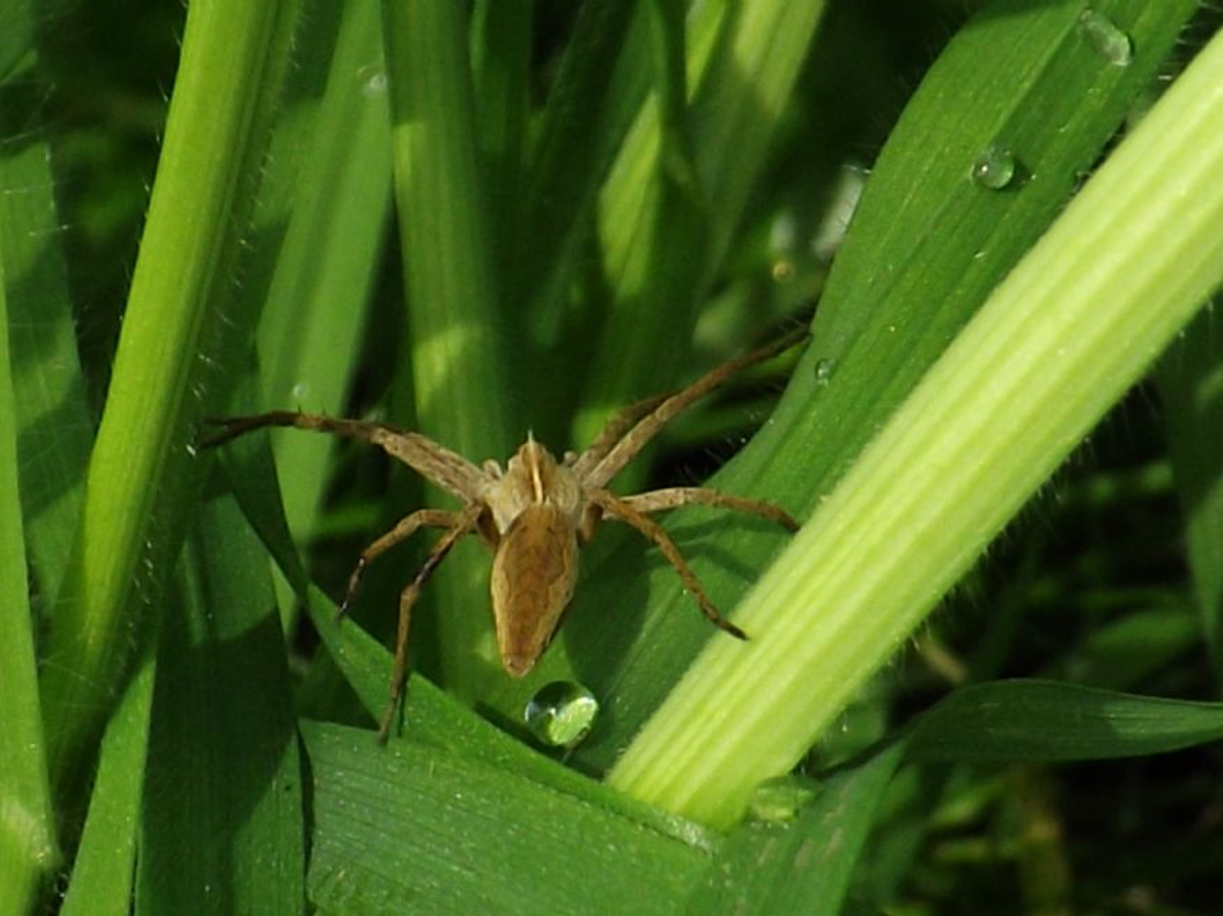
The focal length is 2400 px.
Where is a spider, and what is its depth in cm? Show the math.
Position in the image: (529, 512)
Opposite edges: (201, 444), (782, 508)
Span in the image = √((782 - 201)² + (508 - 444)²) = 585 px
Physical span ≈ 3.5 cm
Distance from the camera = focal length · physical span / span in the image = 2400 · 3.5 / 585 = 14.4 cm
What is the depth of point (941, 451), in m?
0.12
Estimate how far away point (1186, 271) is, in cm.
11.3
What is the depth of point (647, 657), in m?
0.14
